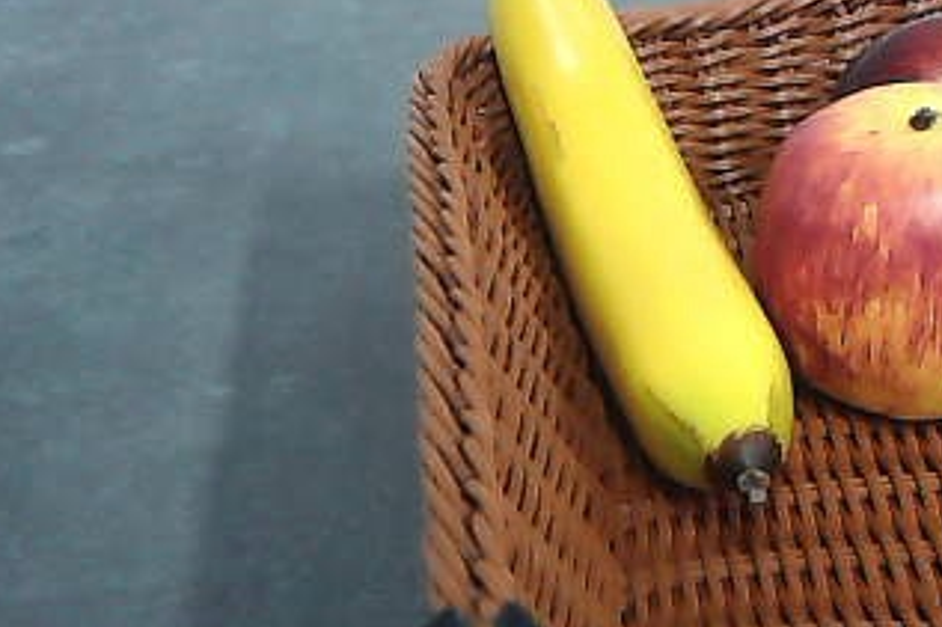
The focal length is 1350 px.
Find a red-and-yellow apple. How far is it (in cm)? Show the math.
Pixel: (913, 254)
Edge pixels: (916, 84), (916, 417)
Size in the image = 417 − 84 = 333 px
Real size ≈ 7.5 cm
Depth = focal length × real size / size in the image = 1350 × 7.5 / 333 = 30.4 cm
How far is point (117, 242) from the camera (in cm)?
44.9
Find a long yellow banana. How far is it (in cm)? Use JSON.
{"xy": [687, 349], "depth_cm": 27.6}
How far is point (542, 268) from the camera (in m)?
0.342
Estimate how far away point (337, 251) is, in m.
0.428
